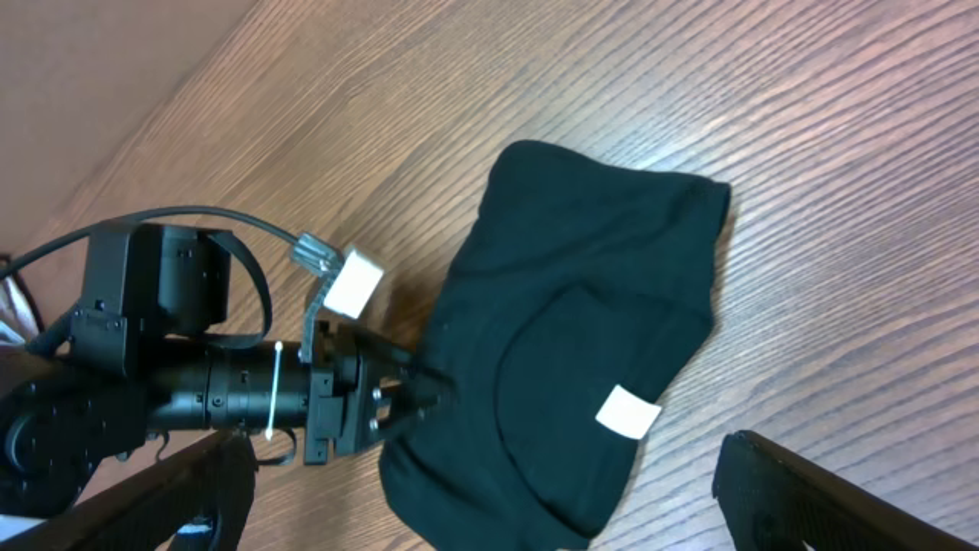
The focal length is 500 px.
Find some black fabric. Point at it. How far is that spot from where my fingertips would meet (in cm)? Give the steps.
Where the fingertips would meet: at (483, 455), depth ≈ 9.5 cm
Black fabric: at (572, 316), depth ≈ 34.5 cm
Forward = object depth - fingertip depth = 34.5 - 9.5 = 25.0 cm
Right of the fingertips ≈ 6.1 cm
Down from the fingertips ≈ -0.5 cm
Distance = √(forward² + right² + down²) = √(25.0² + 6.1² + (-0.5)²) = 25.7 cm
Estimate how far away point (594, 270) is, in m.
0.339
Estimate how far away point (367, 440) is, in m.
0.312
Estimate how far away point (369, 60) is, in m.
0.454
